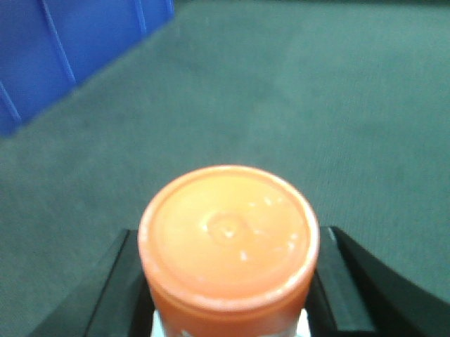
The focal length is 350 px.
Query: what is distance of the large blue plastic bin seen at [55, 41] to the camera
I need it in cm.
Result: About 45.5 cm from the camera.
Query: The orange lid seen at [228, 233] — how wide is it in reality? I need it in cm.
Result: I'd estimate 4.3 cm.
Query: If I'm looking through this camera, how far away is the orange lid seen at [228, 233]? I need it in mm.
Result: It's roughly 84 mm from the lens.
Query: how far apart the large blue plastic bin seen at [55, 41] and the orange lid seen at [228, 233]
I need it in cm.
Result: That's roughly 46.1 cm.
